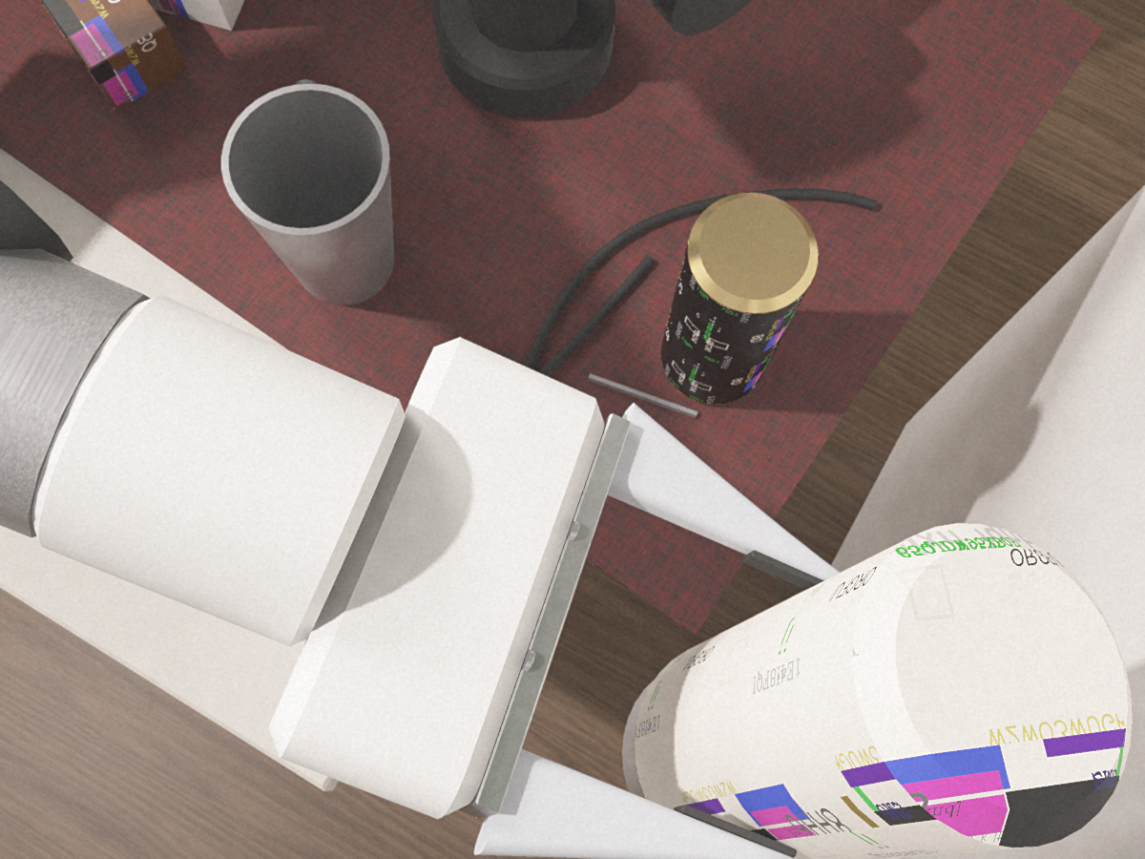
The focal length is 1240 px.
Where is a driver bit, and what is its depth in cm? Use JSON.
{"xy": [642, 395], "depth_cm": 62.0}
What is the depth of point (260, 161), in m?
0.567
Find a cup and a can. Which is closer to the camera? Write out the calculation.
Cup: at (316, 182), depth ≈ 61.1 cm
Can: at (736, 295), depth ≈ 49.5 cm
Compare the depths: 49.5 < 61.1
Closer to the camera: can
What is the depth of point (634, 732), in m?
0.366
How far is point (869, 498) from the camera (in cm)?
130.1
